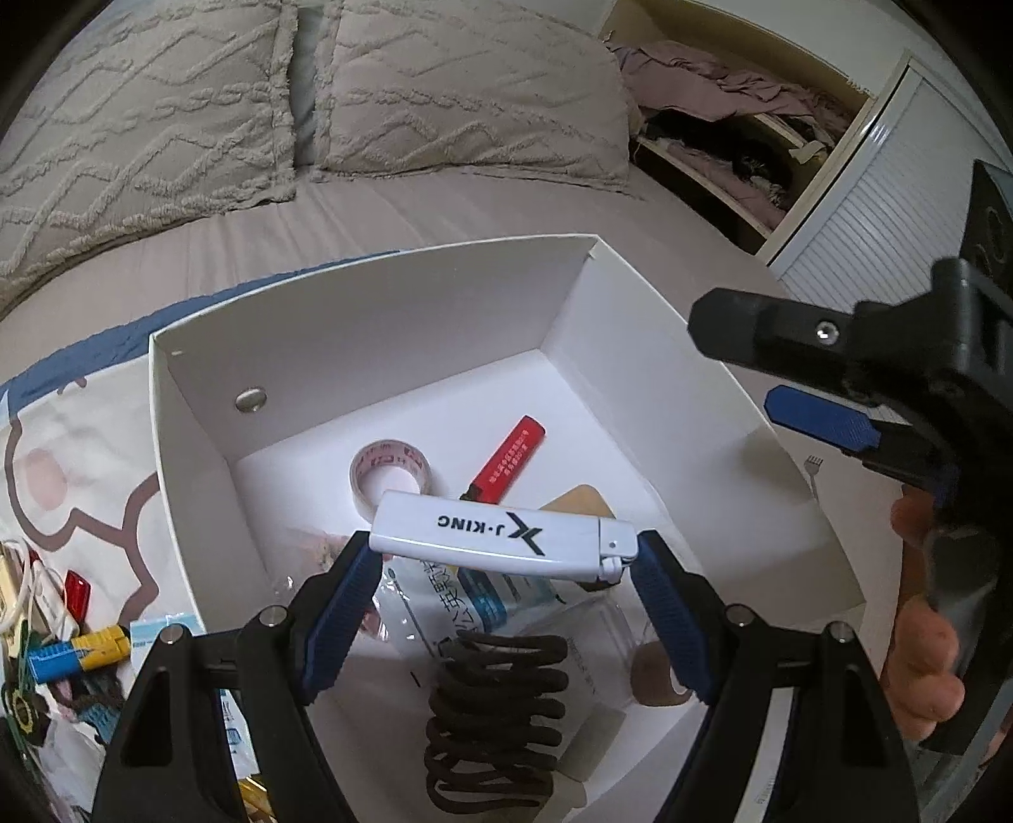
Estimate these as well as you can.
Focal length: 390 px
Input: If this were one lens of a stereo pair, which would show the larger disparity between left and right images: the white lighter @ 501,535 or the red lighter @ 510,456?
Output: the white lighter
Input: Suppose a laser rangefinder on the camera measures both. Which reflection returns sooner, the red lighter @ 510,456 or the white lighter @ 501,535?
Output: the white lighter
